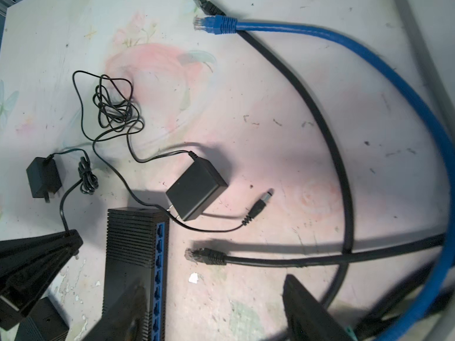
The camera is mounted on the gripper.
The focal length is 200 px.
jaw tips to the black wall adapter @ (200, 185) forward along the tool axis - 10 centimetres
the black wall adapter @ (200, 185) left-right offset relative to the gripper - 1 centimetre to the left
